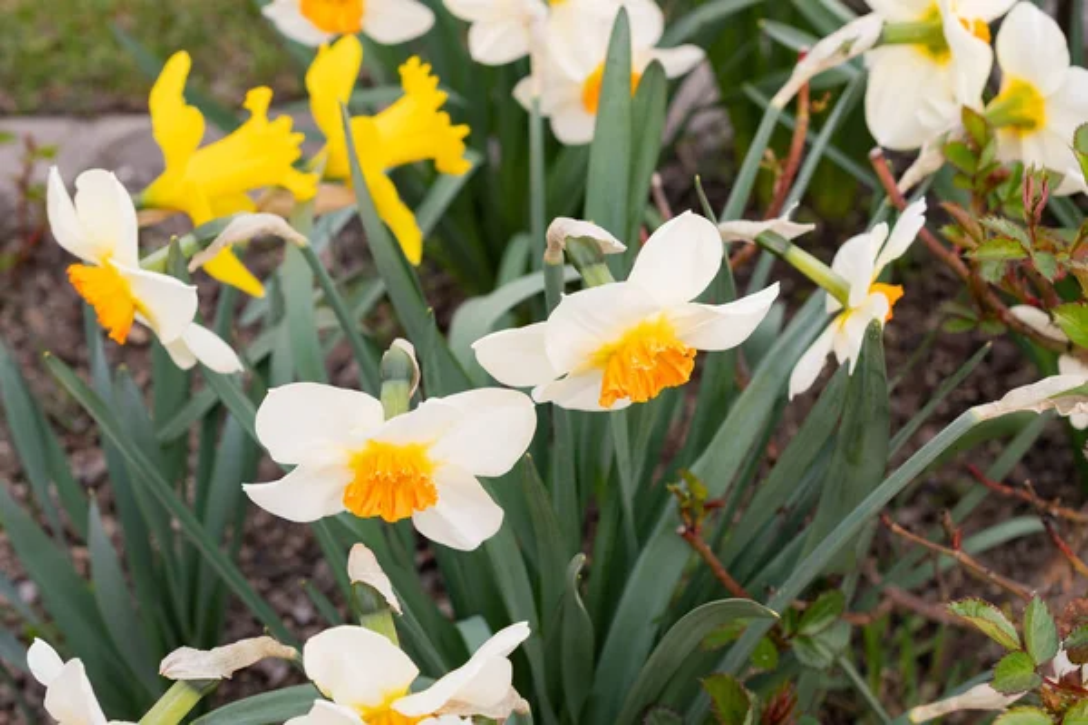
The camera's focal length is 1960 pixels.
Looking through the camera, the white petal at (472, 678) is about 479 mm away.
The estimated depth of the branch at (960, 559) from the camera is 604 mm.
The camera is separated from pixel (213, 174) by 619 mm.
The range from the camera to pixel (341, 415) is 511 mm.
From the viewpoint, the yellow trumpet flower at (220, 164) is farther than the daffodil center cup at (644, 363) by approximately 110 mm.
